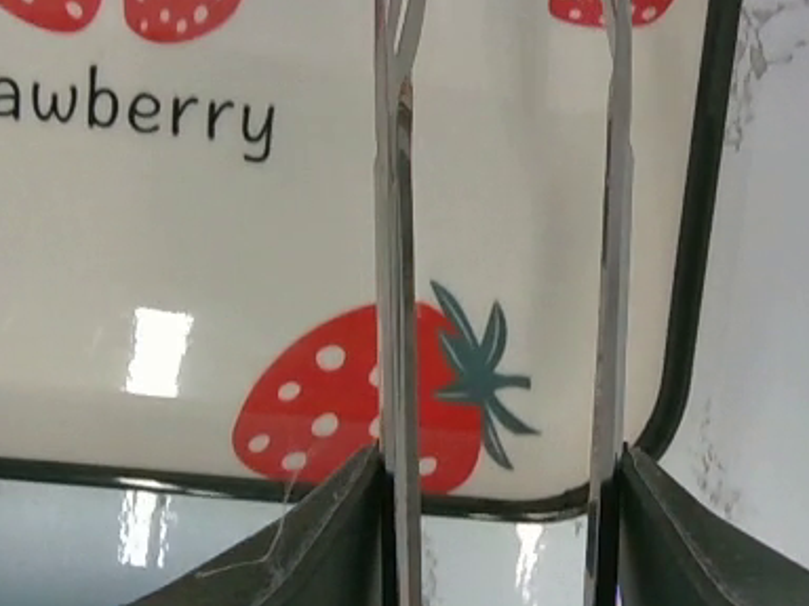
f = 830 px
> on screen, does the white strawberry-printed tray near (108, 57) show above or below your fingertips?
Above
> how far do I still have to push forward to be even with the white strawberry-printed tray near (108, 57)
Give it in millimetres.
Approximately 129 mm
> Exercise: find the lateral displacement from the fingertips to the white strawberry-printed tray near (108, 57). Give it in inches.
Left 4.3 in
